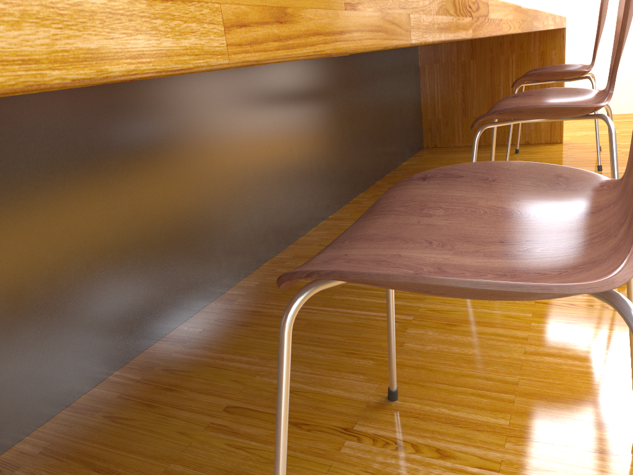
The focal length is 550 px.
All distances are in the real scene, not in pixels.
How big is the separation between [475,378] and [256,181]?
0.86m

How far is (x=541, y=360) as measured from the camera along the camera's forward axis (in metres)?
0.98

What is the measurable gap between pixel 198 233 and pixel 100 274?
0.31m

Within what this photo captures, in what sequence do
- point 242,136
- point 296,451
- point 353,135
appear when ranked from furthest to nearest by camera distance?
1. point 353,135
2. point 242,136
3. point 296,451

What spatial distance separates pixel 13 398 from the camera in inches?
36.1

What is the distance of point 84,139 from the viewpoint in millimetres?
1026

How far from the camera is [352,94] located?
216cm

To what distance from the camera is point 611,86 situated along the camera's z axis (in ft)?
4.02

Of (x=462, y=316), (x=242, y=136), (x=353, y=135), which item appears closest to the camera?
(x=462, y=316)

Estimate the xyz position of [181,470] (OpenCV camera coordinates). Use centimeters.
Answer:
(-20, 35, 82)

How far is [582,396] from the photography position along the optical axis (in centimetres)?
87

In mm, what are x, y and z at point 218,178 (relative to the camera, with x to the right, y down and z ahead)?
(-251, -151, 1403)

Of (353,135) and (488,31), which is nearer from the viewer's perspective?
(488,31)

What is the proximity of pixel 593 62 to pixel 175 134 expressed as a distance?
5.79 feet

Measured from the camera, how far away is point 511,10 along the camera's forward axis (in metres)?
0.90

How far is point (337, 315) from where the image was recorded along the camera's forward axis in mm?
1242

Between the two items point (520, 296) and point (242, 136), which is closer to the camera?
point (520, 296)

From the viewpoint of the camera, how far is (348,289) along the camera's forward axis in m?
1.38

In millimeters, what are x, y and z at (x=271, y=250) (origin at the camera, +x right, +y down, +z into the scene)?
(-137, 38, 1650)

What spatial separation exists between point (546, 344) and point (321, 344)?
43 centimetres

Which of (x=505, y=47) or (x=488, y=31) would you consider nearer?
(x=488, y=31)

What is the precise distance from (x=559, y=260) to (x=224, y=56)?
0.37 meters

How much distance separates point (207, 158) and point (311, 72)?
66cm
